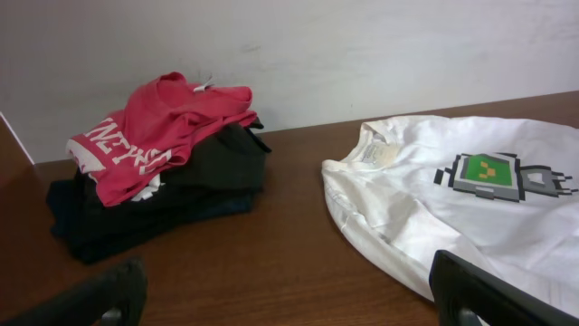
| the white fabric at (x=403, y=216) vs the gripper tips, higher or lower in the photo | higher |
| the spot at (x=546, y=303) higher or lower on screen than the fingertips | lower |
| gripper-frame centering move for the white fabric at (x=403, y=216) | 0.13 metres to the right, then 0.13 metres down |
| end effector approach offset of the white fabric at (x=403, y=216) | 0.20 metres |
